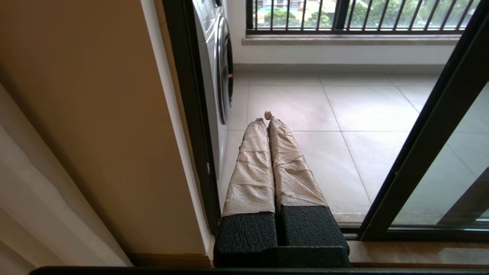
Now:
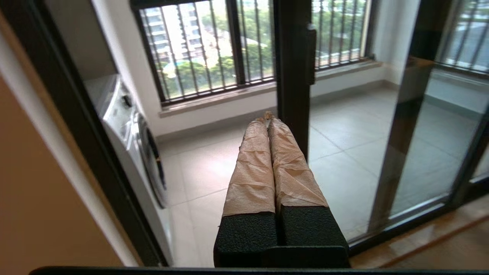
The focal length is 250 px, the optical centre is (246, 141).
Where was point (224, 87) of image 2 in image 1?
[317, 27]
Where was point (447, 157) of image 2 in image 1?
out of view
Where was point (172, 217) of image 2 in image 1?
[228, 139]
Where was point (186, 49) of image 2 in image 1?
out of view
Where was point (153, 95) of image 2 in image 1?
[241, 19]
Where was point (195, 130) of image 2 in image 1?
[273, 67]
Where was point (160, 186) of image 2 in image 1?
[227, 101]
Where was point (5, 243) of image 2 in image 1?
[80, 73]
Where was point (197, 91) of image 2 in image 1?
[287, 25]
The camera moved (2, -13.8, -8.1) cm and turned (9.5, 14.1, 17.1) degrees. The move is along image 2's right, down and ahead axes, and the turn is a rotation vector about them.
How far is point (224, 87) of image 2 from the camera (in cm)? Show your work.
Match in image 1: (317, 27)
Lens distortion: small
Without the rotation = (317, 27) rotated by (-9.5, -14.1, -17.1) degrees = (225, 70)
Disparity in y = 70 - 87 = -17 px
Pixels from centre = 70 - 141 = -71 px
Depth = (focal length · move down - pixels from centre · move ahead) / disparity = (250 · (-13.8) - (-71) · (-8.1)) / (-17) = (-3450 - 575.1) / (-17) = -4025.1 / (-17) = 236.8 cm
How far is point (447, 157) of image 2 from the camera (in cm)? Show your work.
Match in image 1: out of view, so can't triangulate
Estimated depth ≈ 104.4 cm
